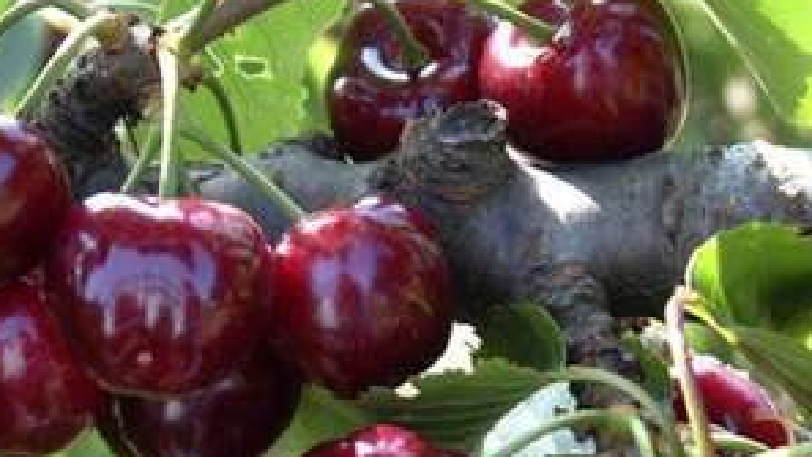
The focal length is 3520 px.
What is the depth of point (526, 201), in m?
0.473
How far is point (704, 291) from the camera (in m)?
0.441
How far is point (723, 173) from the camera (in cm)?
47.6
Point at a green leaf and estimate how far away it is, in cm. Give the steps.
Pixel: (457, 403)
Edges: (370, 417), (550, 381)
Size in the image = sqrt((550 - 370)^2 + (417 - 381)^2) = 184 px
Physical size ≈ 2.3 cm
Distance from the camera = focal length * physical size / size in the image = 3520 * 2.3 / 184 = 44.0 cm
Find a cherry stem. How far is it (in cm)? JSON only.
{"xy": [695, 409], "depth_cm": 40.3}
